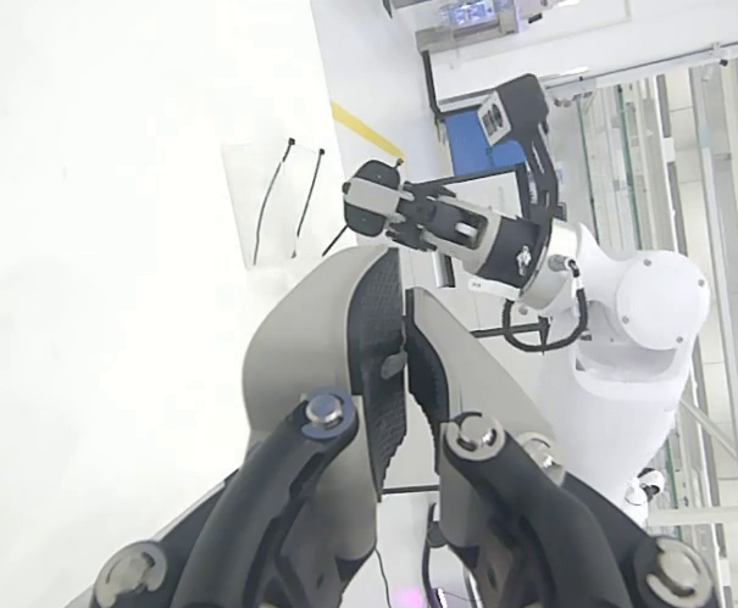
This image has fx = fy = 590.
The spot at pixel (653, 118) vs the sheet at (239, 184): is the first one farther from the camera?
yes

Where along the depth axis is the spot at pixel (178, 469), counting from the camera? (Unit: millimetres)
305 mm

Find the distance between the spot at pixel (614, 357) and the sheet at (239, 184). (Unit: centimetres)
31.4 cm

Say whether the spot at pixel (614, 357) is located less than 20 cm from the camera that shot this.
no

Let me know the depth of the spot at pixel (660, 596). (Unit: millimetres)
67 mm

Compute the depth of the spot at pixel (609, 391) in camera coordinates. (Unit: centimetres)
40.9 cm

